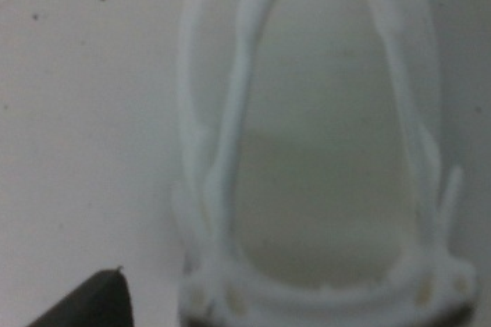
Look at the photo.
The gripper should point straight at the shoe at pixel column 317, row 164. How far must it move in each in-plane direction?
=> 2 mm to the left and 20 mm up.
